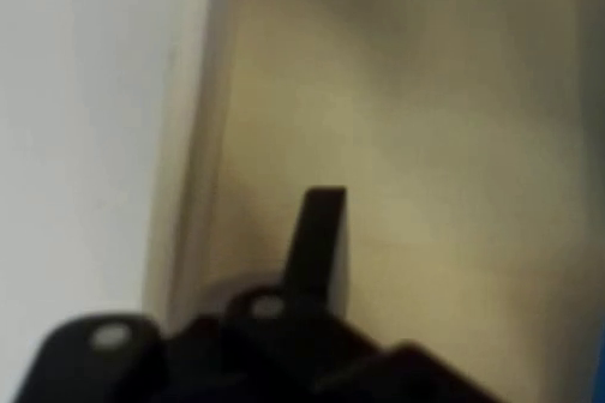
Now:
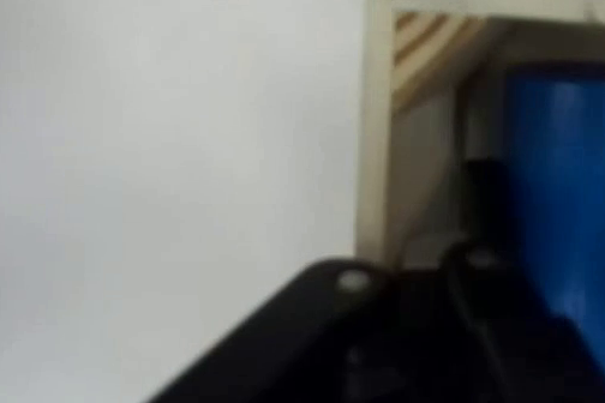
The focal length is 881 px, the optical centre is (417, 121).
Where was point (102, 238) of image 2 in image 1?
out of view
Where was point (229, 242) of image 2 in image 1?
[105, 10]
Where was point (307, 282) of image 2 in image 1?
on the gripper
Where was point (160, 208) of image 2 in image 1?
out of view
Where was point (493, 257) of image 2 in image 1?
on the gripper
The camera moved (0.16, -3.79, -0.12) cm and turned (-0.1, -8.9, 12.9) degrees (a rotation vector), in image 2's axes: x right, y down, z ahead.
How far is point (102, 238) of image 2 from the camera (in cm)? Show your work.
In image 1: out of view, so can't triangulate
Estimated depth: about 19.1 cm
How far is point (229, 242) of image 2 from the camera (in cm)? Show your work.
In image 1: (105, 10)
Lens distortion: small
Without the rotation = (105, 10) rotated by (0.1, 8.9, -12.9) degrees = (235, 68)
Parallax in y = 68 - 242 = -174 px
Pixels from centre = 68 - 121 = -53 px
Depth = (focal length * move down - pixels from centre * move ahead) / parallax = (881 * (-3.79) - (-53) * (-0.12)) / (-174) = (-3338.99 - 6.36) / (-174) = -3345.35 / (-174) = 19.2 cm
